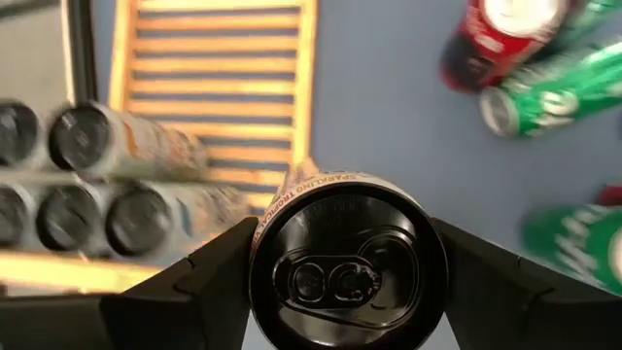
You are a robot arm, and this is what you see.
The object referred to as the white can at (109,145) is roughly 0.145m long.
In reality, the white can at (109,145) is 0.052m wide.
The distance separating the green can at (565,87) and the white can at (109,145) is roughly 0.385m.
